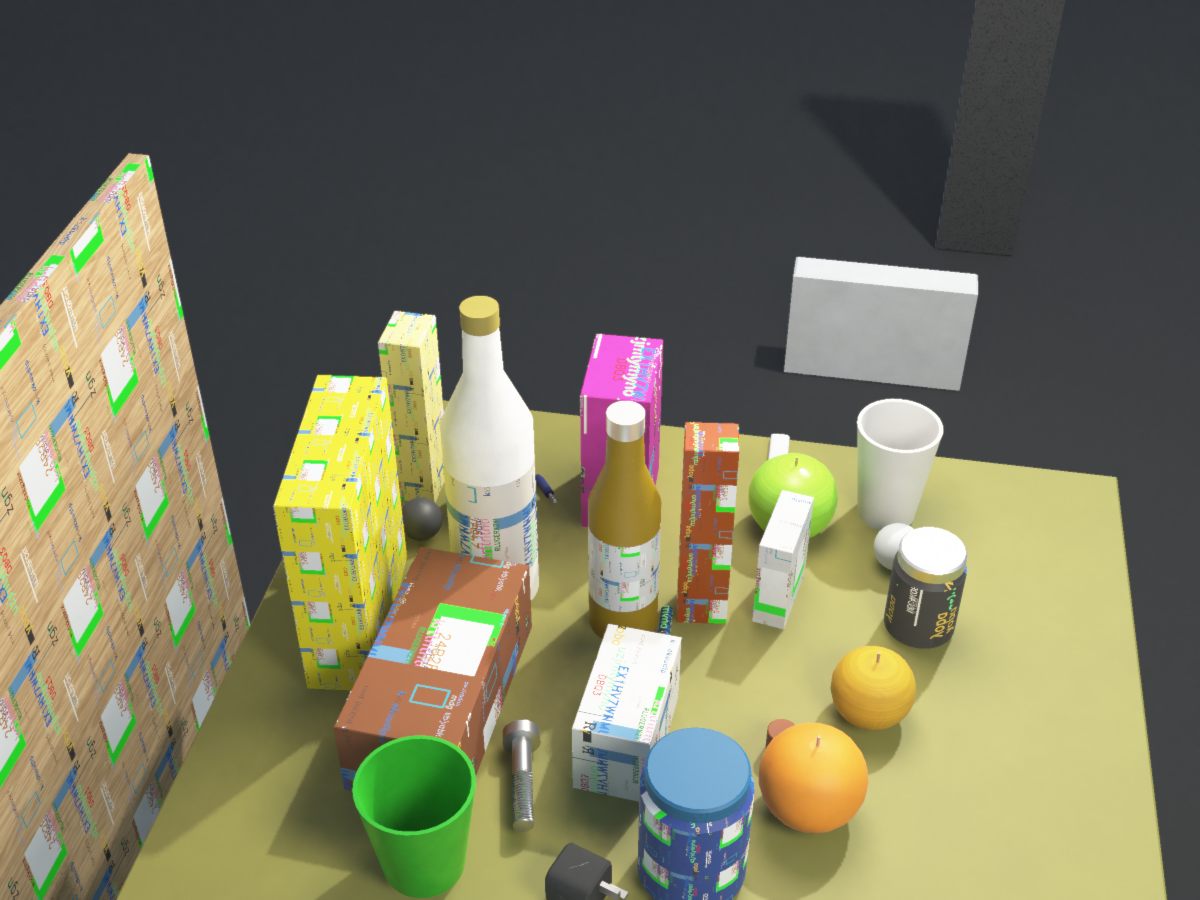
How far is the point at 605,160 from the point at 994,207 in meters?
0.88

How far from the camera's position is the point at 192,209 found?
3280 millimetres

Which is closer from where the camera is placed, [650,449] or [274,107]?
[650,449]

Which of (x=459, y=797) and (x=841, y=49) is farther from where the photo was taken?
(x=841, y=49)

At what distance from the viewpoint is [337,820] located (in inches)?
45.91

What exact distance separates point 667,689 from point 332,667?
28.0cm

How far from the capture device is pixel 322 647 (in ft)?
4.04

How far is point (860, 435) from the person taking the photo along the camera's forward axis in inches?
53.55

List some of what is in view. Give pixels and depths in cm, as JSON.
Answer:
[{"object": "bolt", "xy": [521, 750], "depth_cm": 118.9}, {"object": "box", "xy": [782, 559], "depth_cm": 126.6}]

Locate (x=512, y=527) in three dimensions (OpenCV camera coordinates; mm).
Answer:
(-73, 65, 1271)

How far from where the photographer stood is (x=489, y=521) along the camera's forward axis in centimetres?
126.0

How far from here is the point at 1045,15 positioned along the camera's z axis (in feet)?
9.19

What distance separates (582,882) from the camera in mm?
1081

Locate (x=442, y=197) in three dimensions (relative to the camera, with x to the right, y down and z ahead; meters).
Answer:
(-0.344, -0.552, 3.318)

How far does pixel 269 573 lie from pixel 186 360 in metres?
0.90

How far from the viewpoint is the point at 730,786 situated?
3.414ft

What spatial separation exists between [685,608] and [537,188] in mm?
2166

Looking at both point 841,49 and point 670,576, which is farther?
point 841,49
